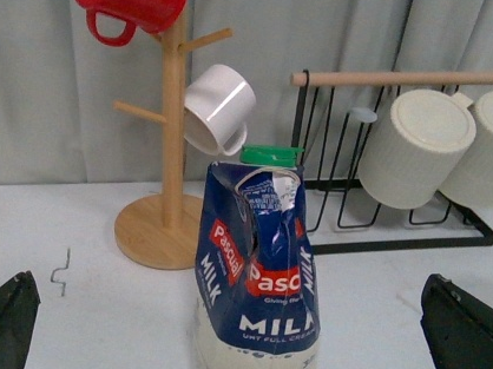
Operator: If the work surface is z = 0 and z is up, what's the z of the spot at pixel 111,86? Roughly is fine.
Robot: 146 millimeters.
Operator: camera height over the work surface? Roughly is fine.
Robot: 321 millimeters.
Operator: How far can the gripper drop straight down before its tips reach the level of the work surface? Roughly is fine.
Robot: 251 millimeters.
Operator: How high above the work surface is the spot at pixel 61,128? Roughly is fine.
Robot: 92 millimeters.
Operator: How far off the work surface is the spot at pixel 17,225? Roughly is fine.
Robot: 0 millimeters.
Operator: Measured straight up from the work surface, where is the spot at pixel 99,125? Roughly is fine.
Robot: 98 millimeters.
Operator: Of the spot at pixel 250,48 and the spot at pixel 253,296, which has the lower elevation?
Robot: The spot at pixel 253,296.
